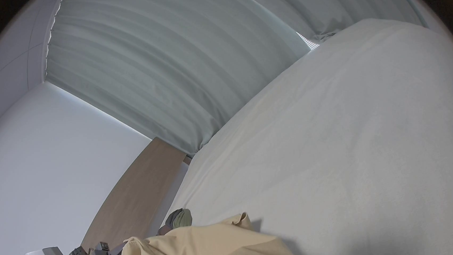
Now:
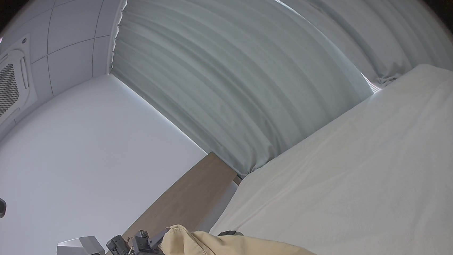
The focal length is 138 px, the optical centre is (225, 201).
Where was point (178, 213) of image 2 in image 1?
[131, 206]
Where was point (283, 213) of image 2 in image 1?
[219, 177]
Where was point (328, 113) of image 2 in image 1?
[265, 75]
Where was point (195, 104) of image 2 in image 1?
[130, 91]
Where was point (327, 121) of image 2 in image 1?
[265, 84]
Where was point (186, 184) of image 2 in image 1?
[133, 175]
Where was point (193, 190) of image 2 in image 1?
[142, 179]
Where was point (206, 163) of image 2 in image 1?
[152, 150]
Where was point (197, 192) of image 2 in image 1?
[147, 180]
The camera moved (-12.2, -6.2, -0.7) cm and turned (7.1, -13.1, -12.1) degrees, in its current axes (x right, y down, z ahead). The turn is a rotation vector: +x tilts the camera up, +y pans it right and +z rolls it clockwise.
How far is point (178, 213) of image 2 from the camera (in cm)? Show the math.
Match in image 1: (131, 206)
Lens distortion: too large to triangulate
Depth ≈ 108.3 cm
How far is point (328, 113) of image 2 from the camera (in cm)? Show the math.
Match in image 1: (265, 75)
Lens distortion: too large to triangulate
Depth ≈ 75.1 cm
